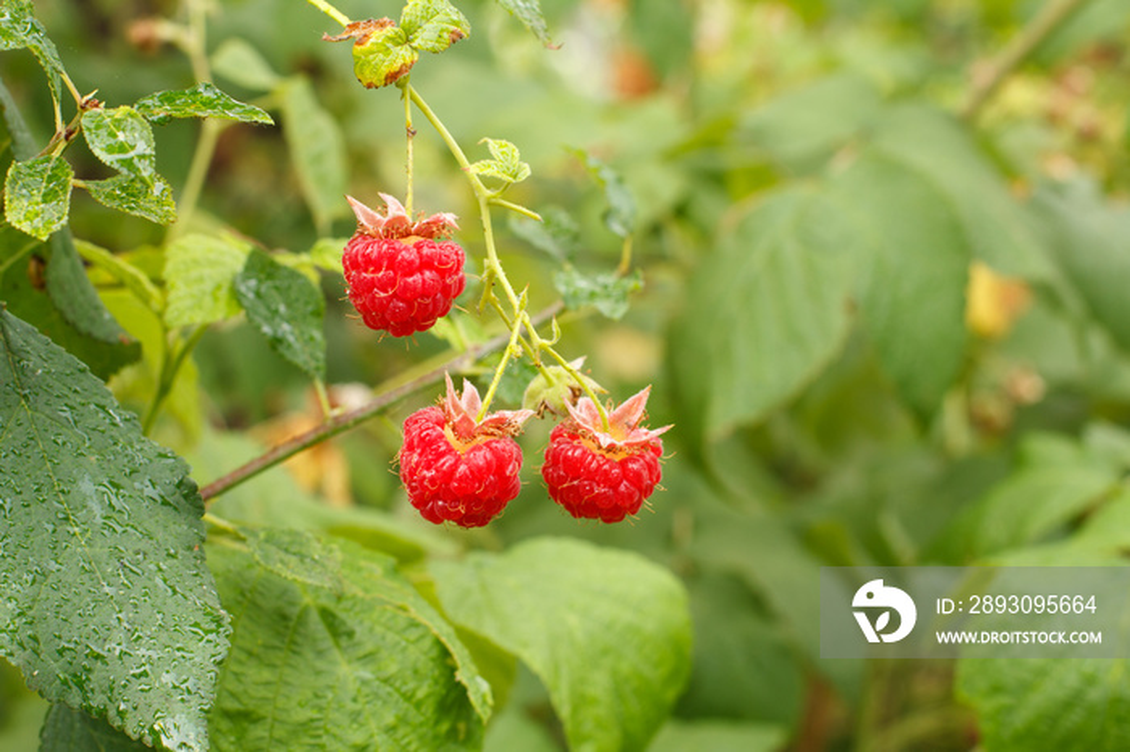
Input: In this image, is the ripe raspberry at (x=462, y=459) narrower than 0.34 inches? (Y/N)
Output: N
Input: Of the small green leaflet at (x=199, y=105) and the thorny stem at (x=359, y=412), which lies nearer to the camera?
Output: The small green leaflet
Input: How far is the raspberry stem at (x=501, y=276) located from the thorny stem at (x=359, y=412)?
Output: 1.6 inches
